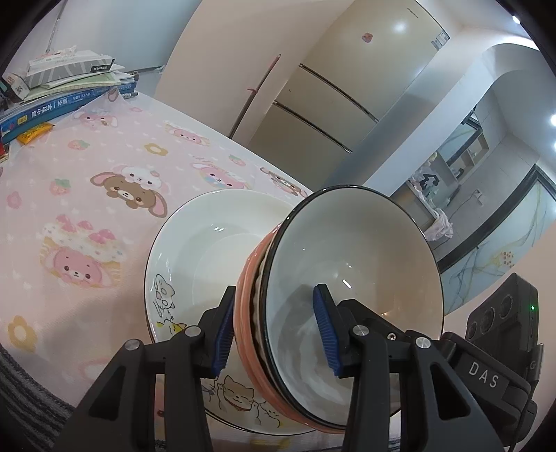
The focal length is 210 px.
Does the surface at x=147, y=230 fall at a range of less than 7 centimeters from the camera? Return a boolean.
False
What's the depth to the surface at x=321, y=275 (cm)?
13.6 centimeters.
I'm trying to figure out if the surface at x=440, y=193 or the surface at x=267, y=351 is closer to the camera. Which?
The surface at x=267, y=351.
What's the camera's distance to the surface at x=341, y=83 (cm)?
84.7 centimeters.
closer to camera: the surface at x=311, y=374 or the surface at x=166, y=232?
The surface at x=311, y=374.
